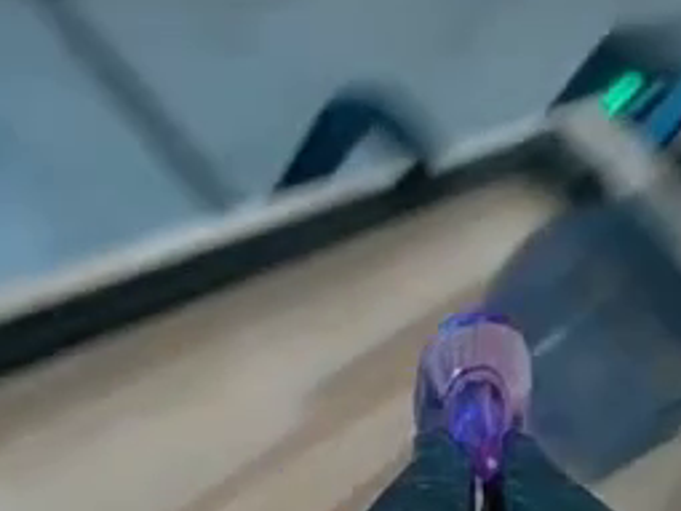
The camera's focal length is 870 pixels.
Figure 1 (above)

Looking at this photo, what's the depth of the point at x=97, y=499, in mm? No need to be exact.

355 millimeters

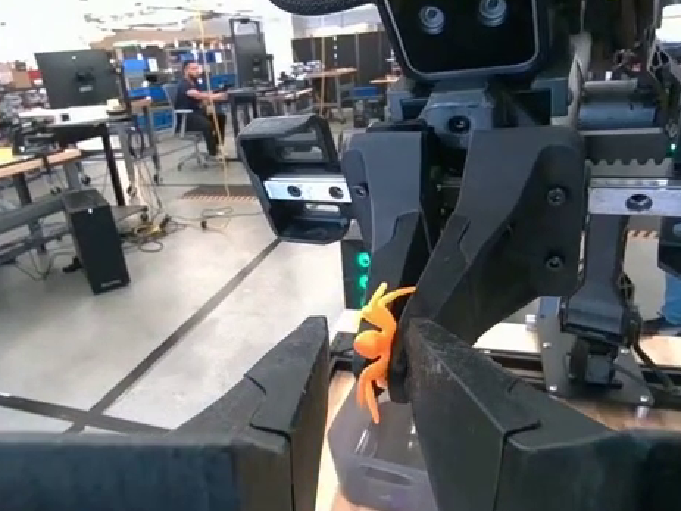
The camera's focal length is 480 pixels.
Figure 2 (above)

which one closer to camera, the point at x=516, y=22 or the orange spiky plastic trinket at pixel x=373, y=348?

the orange spiky plastic trinket at pixel x=373, y=348

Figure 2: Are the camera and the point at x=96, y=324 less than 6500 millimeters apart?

yes

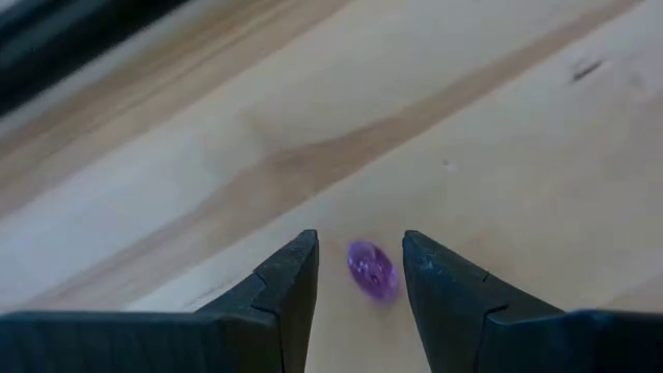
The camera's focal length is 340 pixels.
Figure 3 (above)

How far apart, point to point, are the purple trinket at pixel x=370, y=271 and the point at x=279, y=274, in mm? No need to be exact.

57 millimeters

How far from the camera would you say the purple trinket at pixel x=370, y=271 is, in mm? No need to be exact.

123 millimeters

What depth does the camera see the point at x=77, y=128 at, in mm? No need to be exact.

133 millimeters

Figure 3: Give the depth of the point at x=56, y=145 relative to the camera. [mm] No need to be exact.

133 millimeters

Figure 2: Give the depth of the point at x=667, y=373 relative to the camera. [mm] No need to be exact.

658 millimeters

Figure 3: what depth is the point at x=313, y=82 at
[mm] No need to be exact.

128 millimeters

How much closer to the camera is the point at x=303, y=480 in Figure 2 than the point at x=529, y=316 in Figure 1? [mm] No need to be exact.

404 millimeters

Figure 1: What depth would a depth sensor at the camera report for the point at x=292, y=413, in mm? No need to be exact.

429 millimeters

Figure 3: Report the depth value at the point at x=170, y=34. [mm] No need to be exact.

133 millimeters

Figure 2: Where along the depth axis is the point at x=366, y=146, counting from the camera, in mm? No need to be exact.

153 millimeters

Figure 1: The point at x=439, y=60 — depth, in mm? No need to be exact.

2723 millimeters

